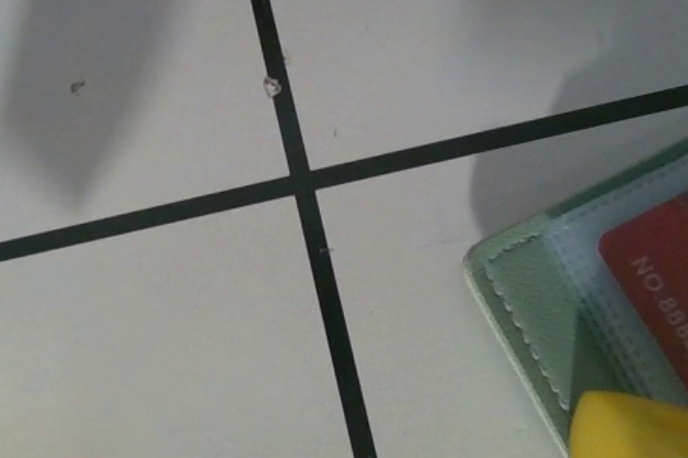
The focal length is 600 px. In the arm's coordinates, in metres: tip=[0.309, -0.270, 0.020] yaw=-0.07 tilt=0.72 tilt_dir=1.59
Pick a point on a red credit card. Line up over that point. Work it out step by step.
Red credit card: at (679, 259)
Where the gripper would land: (276, 413)
Offset right in the picture ≈ 0.065 m
Offset up in the picture ≈ 0.025 m
Picture right, in the arm's axes = (cos(yaw), sin(yaw)) = (cos(-0.07), sin(-0.07)) = (0.998, -0.070)
Picture up, in the arm's axes = (-sin(yaw), cos(yaw)) = (0.070, 0.998)
Move = offset right * picture right + offset up * picture up = 0.065 * (0.998, -0.070) + 0.025 * (0.070, 0.998) = (0.067, 0.020) m
Goal = tip + move = (0.309, -0.270) + (0.067, 0.020) = (0.376, -0.250) m
Distance to move = sqrt(0.067^2 + 0.020^2) = 0.070 m
Already lined up (within 0.02 m)? 0.070 >= 0.02, so no
